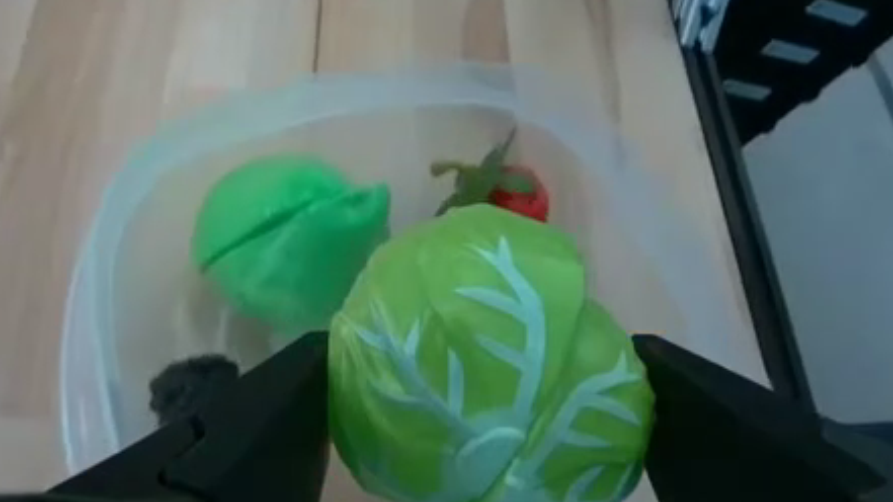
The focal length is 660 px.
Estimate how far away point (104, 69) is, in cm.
26.0
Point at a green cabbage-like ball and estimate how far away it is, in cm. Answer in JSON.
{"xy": [489, 381], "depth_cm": 8.6}
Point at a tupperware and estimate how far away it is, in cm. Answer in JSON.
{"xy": [100, 282], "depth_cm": 21.7}
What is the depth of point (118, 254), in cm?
21.9
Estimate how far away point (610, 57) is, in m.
0.355
